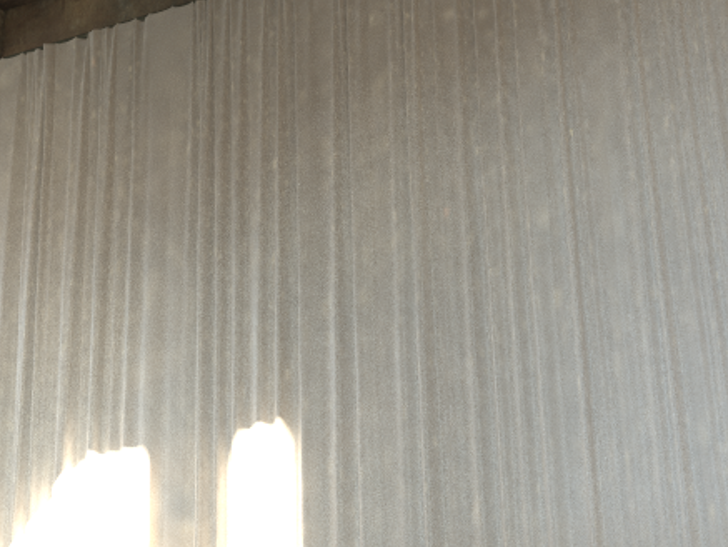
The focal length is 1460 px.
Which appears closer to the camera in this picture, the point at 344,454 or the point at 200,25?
the point at 344,454

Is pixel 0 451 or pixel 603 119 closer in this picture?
pixel 603 119

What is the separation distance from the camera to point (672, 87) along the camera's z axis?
11.6 meters

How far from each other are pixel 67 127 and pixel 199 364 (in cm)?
310

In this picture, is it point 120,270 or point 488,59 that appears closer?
point 488,59

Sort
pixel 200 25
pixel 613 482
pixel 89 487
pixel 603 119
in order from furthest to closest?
pixel 200 25
pixel 89 487
pixel 603 119
pixel 613 482

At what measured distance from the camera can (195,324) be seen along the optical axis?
13.2 meters

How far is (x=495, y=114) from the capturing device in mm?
12340

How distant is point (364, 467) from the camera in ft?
38.8

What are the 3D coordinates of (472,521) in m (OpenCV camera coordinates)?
(0.84, 1.92, 11.28)

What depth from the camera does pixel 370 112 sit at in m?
13.0

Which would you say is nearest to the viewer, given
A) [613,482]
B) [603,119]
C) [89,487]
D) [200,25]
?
[613,482]

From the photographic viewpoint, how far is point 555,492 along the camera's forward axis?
10983mm

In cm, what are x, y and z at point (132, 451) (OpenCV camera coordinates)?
(-200, 156, 1308)

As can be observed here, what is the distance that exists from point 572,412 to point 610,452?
0.47 meters

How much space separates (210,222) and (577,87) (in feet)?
11.8

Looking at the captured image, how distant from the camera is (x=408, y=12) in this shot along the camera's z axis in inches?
516

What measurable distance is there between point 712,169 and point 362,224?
307 cm

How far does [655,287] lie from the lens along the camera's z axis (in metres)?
11.2

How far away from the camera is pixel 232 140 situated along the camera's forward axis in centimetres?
1360

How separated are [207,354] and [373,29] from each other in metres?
3.22

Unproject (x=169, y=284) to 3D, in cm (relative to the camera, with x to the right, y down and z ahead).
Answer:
(-172, 11, 1345)

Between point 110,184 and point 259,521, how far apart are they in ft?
12.4
